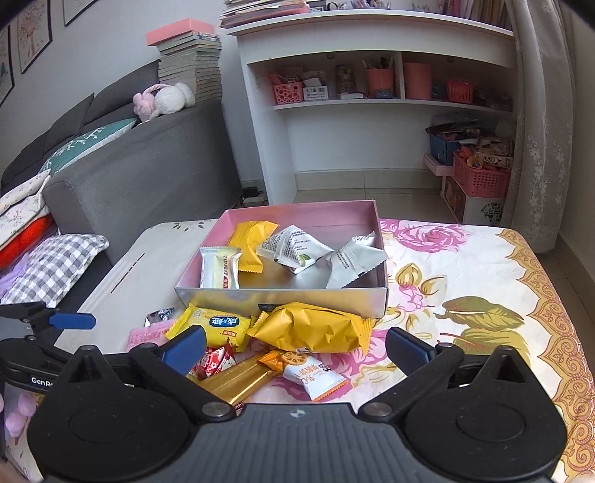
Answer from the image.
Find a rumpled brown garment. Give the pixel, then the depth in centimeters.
Can't see any rumpled brown garment.
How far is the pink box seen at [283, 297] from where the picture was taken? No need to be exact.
Approximately 29 cm.
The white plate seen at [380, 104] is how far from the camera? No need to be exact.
No white plate in this image.
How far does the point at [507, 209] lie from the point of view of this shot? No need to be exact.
Approximately 70 cm.
